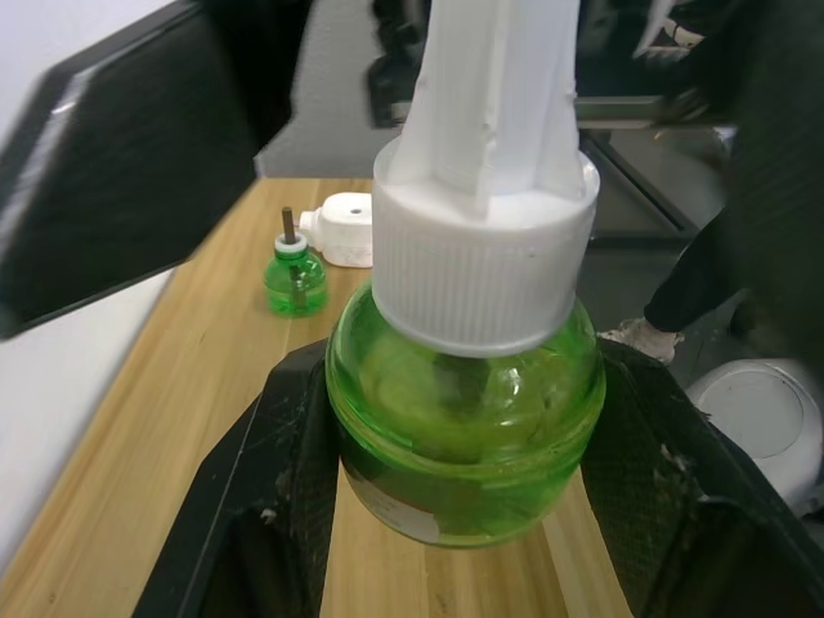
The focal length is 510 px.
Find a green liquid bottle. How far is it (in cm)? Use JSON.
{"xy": [464, 424], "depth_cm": 6.3}
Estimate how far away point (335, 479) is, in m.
0.076
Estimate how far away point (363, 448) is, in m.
0.069
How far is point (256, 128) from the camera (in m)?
0.073
